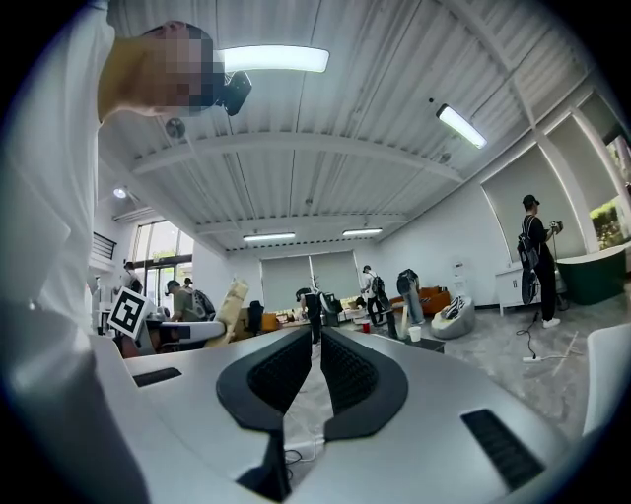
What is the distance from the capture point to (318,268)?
505.8 centimetres

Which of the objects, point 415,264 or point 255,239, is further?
point 415,264

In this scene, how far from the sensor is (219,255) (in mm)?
4067

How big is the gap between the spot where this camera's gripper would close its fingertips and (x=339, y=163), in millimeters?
2345

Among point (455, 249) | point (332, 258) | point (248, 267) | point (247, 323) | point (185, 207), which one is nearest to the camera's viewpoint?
point (185, 207)

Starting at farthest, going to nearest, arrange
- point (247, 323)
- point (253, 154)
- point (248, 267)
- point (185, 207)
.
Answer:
point (248, 267) → point (247, 323) → point (185, 207) → point (253, 154)

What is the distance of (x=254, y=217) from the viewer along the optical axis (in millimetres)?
3011

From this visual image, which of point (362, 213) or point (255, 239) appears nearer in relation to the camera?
point (255, 239)

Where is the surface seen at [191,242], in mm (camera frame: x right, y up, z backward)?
(-4637, 325, -4541)

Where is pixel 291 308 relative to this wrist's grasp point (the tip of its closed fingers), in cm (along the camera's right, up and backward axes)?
(-83.3, -178.9, -446.9)

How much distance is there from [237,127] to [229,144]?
0.21m

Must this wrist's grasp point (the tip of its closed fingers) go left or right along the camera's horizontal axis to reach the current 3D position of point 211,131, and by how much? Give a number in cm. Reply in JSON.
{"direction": "left", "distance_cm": 114.6}

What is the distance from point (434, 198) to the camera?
3030 millimetres

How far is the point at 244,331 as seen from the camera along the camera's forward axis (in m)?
3.61

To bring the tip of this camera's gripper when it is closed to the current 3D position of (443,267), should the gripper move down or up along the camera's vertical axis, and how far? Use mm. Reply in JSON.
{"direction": "down", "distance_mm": 349}

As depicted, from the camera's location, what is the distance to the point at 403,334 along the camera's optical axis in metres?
0.82

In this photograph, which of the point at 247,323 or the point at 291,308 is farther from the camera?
the point at 291,308

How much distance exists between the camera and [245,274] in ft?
14.69

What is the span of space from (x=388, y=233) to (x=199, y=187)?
17.632 ft

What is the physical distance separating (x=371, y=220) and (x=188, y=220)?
165.02 inches

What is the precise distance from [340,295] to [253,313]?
2855 millimetres

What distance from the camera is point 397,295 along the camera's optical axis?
466.7 centimetres

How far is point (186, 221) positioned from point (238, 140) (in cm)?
213.3

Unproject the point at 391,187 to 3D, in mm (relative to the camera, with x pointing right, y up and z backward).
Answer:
(1502, 1295, -2697)

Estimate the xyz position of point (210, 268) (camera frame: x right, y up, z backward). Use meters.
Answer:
(-3.485, -0.549, -4.237)

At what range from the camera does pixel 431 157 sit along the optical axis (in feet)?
6.22

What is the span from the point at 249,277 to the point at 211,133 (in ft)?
13.32
